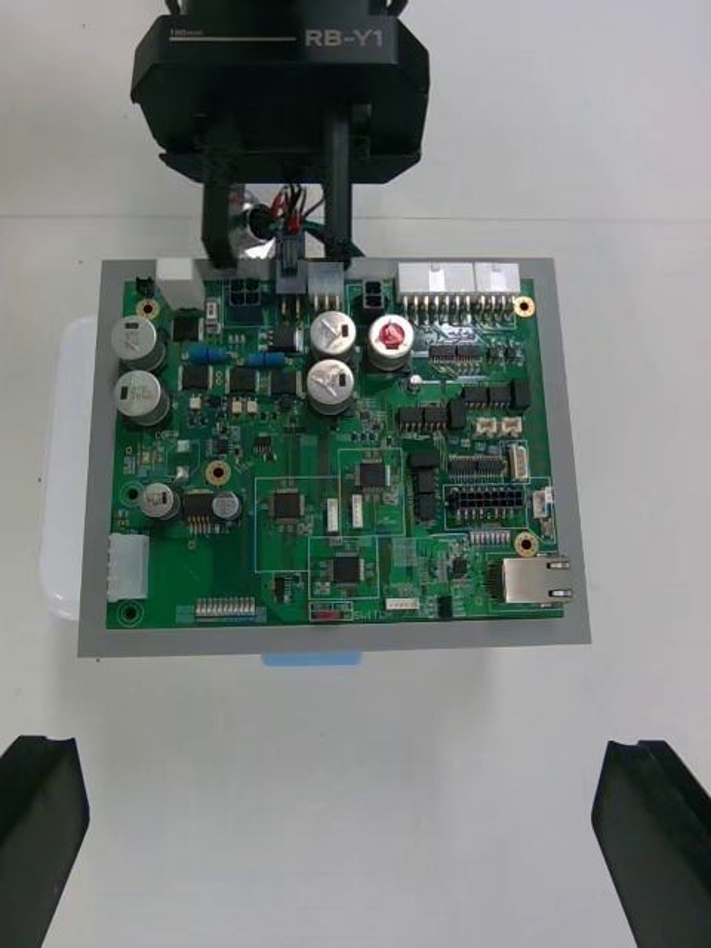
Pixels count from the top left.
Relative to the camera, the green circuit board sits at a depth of 220 millimetres.
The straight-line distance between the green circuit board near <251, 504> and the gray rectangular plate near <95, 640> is 73 millimetres.
